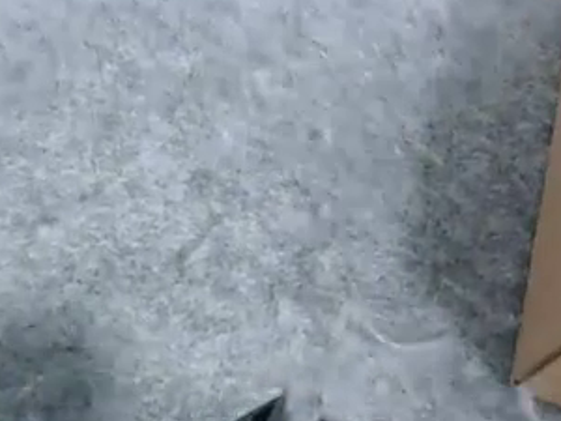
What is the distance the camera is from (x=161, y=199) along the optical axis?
0.20 meters

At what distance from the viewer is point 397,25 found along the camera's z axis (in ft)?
0.83

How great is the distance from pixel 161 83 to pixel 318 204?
0.05 metres

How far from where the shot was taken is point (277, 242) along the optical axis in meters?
0.20

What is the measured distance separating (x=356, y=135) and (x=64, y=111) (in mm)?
74

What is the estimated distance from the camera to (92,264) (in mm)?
187

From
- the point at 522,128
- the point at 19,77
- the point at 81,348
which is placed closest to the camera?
the point at 81,348

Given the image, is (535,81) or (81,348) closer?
(81,348)

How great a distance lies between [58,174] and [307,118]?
66 millimetres

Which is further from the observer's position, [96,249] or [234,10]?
[234,10]

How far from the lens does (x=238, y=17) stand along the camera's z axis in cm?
24.0

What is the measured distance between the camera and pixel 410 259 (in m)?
0.21

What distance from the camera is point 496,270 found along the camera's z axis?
0.21m

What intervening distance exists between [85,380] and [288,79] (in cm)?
10.1

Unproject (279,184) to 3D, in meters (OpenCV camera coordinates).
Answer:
(0.000, -0.006, 0.212)

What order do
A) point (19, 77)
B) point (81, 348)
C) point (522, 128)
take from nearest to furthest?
point (81, 348) → point (19, 77) → point (522, 128)

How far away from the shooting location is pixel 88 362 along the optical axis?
174 mm

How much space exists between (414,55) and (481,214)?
0.181ft

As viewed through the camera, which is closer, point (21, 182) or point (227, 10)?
point (21, 182)

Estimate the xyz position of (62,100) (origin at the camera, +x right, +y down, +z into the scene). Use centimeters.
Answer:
(-5.2, -2.6, 21.0)

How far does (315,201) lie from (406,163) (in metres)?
0.03

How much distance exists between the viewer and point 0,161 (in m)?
0.20

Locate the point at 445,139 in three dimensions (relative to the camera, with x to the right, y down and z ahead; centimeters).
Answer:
(4.6, -2.0, 23.4)
